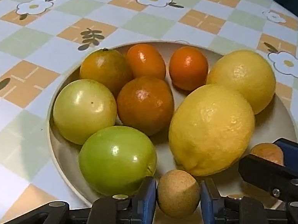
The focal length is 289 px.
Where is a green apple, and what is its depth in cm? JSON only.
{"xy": [116, 158], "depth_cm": 16.3}
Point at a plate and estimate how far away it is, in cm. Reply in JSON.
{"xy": [283, 118], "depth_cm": 24.0}
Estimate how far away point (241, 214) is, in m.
0.092
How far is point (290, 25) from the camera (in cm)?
44.1
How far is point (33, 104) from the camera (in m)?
0.233
